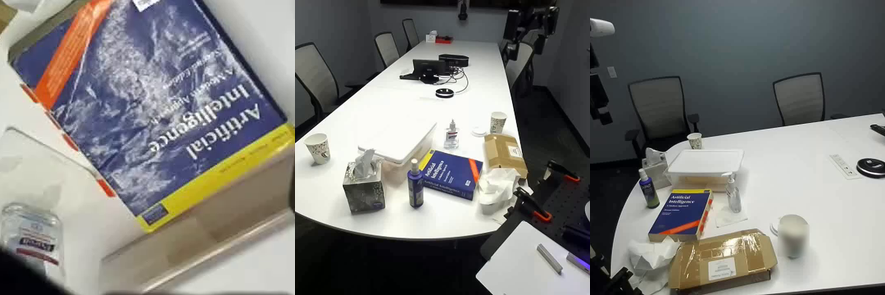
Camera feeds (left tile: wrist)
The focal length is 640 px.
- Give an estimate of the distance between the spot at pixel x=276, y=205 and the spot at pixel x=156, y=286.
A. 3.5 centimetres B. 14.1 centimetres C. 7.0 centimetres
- B
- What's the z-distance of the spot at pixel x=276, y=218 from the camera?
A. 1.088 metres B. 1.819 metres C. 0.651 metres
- C
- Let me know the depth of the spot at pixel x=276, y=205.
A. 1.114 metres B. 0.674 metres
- B
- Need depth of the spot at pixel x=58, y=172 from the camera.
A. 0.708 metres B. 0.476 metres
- A
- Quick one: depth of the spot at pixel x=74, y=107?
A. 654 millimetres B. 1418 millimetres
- A
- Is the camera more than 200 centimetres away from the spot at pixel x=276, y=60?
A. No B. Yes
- A
